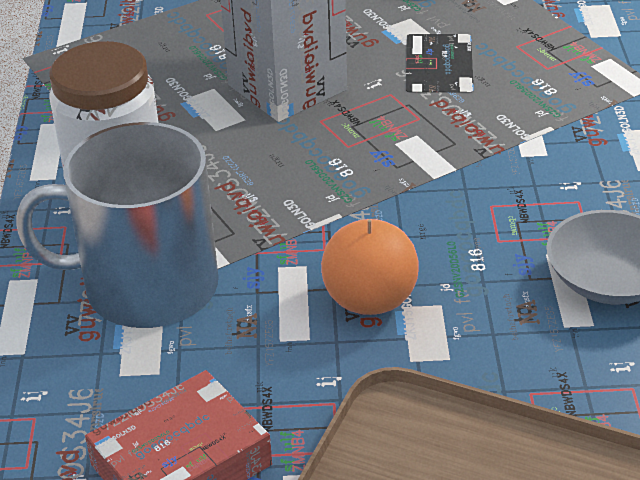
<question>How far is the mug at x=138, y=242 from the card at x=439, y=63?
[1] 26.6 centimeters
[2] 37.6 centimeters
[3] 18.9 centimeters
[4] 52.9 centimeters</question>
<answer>2</answer>
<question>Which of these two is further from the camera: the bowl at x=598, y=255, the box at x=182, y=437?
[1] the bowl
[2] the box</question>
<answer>1</answer>
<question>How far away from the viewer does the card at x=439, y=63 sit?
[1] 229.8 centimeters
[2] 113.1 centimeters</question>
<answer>2</answer>
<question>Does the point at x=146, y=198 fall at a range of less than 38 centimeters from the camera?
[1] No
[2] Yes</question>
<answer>1</answer>
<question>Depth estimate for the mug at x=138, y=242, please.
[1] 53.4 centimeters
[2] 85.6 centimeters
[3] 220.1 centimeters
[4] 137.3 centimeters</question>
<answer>2</answer>
